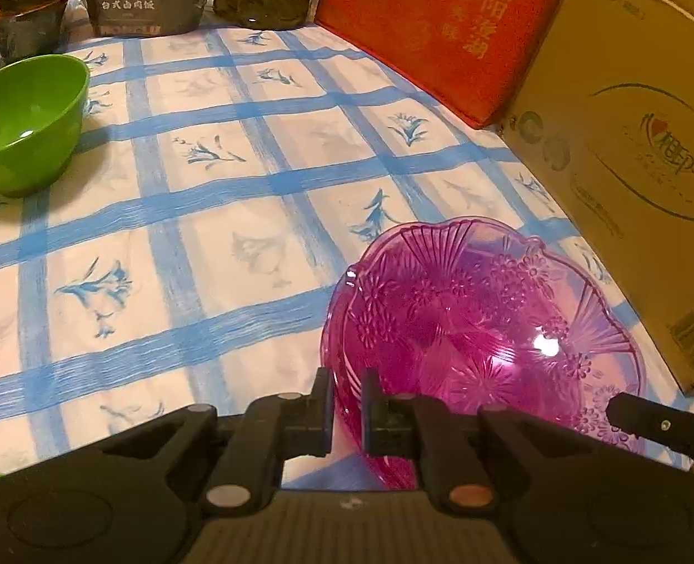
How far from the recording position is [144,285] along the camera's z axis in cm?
26.4

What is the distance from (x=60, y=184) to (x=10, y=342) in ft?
0.495

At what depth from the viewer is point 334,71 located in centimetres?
47.7

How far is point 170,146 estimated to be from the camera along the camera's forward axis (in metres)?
0.343

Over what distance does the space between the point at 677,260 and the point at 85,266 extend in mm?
515

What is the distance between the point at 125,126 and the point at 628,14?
1.669ft

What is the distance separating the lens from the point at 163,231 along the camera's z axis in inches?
11.47

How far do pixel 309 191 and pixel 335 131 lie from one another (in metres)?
0.095

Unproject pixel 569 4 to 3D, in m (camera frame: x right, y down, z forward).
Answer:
(0.242, -0.301, 0.325)

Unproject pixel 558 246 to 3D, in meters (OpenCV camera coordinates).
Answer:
(0.212, -0.035, 0.376)

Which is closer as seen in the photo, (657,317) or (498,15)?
(657,317)

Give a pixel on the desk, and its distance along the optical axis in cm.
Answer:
[227, 202], 32.0 cm

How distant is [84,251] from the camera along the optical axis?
265mm

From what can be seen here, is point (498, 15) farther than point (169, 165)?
Yes

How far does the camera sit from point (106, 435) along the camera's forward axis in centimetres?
20.4

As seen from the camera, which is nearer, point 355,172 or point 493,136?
point 355,172

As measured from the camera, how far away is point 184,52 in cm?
44.0

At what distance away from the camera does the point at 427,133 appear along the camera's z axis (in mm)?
436
